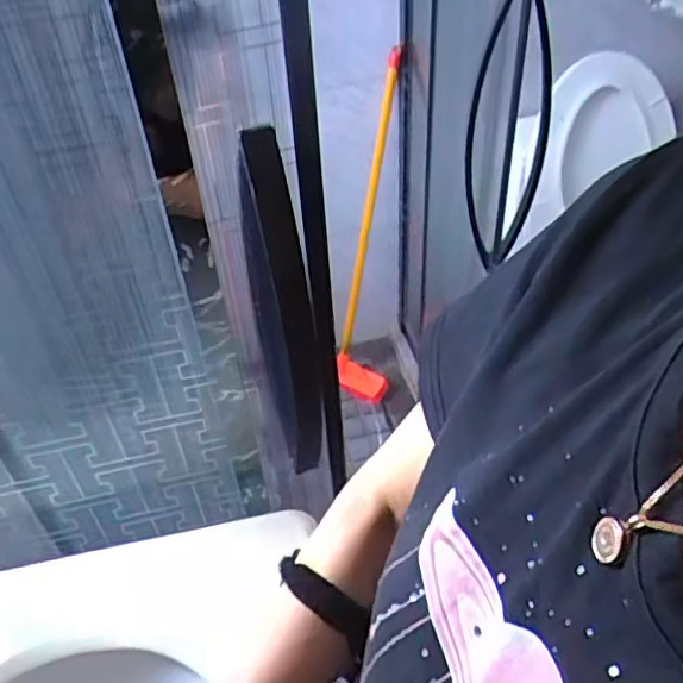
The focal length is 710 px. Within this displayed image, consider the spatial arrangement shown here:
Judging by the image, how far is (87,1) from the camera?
45.0 centimetres

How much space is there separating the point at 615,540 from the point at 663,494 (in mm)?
22

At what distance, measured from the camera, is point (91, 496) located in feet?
2.518

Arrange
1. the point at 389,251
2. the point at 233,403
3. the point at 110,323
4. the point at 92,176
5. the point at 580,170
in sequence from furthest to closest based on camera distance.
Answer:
the point at 389,251 → the point at 580,170 → the point at 233,403 → the point at 110,323 → the point at 92,176

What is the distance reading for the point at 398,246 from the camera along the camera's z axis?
5.861 feet

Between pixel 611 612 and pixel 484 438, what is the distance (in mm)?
104

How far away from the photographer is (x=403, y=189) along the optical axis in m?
1.679

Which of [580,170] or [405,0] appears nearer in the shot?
[405,0]

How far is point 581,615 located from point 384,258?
5.122 feet

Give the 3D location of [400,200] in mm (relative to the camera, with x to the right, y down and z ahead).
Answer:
(141, -337, 1698)

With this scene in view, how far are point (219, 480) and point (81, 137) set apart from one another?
42.8 cm

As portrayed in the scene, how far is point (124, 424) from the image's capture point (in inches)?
28.08

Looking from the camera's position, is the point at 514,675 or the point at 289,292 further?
the point at 289,292

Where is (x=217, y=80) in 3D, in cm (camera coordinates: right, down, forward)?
(-9.2, -19.3, 52.5)

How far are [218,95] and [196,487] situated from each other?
0.451 metres

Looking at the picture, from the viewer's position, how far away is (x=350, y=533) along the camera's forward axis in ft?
1.510

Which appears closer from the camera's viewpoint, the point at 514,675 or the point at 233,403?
the point at 514,675

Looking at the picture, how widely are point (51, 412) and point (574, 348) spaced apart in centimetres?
54.5

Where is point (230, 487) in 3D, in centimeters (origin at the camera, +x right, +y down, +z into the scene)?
(-12.8, 16.7, 81.6)

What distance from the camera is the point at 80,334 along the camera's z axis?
0.626 m

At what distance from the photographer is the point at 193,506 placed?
832 millimetres

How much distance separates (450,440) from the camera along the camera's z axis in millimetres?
348

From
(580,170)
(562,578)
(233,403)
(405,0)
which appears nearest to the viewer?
(562,578)
